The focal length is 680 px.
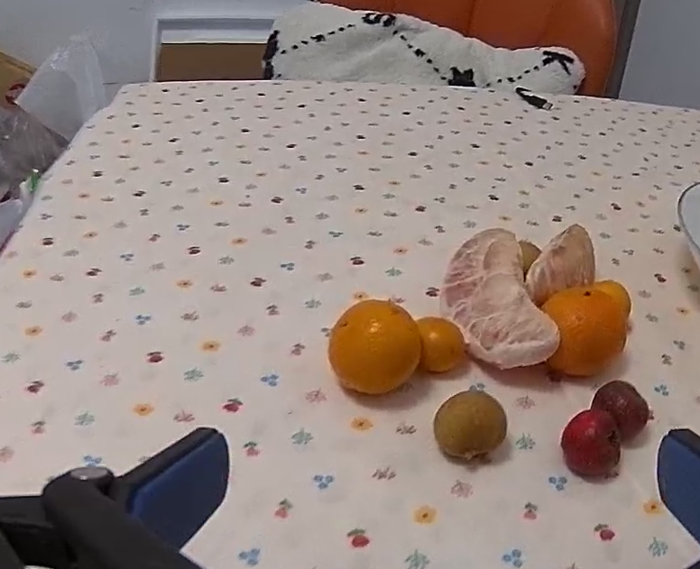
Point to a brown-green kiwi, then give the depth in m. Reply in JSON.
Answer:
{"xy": [471, 425], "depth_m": 0.237}

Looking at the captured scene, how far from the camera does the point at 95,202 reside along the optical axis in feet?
1.283

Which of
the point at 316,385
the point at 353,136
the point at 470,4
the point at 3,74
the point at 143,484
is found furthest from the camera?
the point at 3,74

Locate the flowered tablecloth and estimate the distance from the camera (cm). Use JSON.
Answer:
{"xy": [236, 234], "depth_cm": 37.1}

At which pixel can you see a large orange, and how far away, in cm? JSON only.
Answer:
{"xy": [373, 346], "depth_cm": 25.6}

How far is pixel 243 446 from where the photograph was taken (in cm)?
24.6

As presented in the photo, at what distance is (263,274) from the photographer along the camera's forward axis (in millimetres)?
340

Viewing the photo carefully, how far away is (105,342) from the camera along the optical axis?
0.289 metres

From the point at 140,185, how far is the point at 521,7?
2.560 feet

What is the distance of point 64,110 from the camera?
1.486 meters

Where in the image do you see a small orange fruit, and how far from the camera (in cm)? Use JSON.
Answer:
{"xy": [441, 344], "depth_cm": 27.8}

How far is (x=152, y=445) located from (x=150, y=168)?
0.241 metres

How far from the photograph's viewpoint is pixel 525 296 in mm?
288

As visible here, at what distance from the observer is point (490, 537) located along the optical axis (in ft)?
0.710

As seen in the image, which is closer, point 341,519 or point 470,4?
point 341,519

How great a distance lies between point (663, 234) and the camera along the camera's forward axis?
40.1 centimetres

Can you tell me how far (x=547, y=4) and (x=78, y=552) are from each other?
1.041 meters

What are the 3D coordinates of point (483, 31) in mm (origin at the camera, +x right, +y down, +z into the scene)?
(205, -408, 1011)

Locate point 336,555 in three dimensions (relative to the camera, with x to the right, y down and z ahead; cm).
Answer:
(-0.6, 8.9, 21.0)

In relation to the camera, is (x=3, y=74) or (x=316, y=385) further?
(x=3, y=74)

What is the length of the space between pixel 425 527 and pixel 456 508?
15 millimetres
